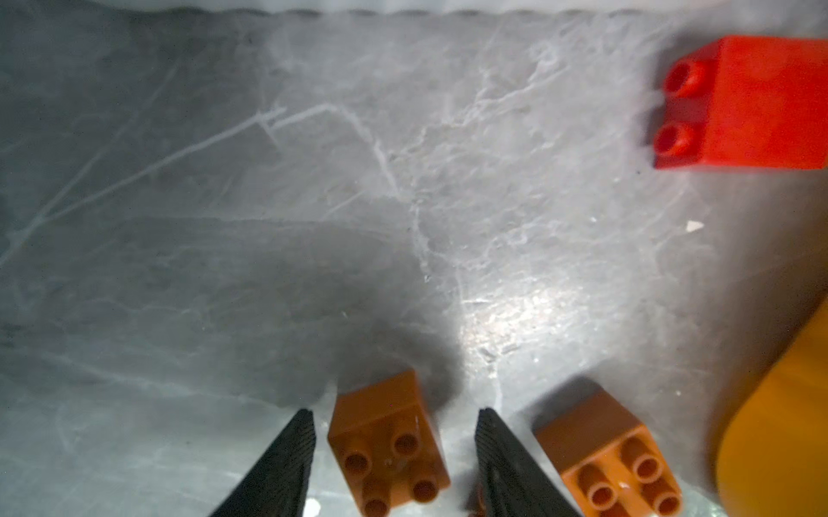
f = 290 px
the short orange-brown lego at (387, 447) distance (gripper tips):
0.6 centimeters
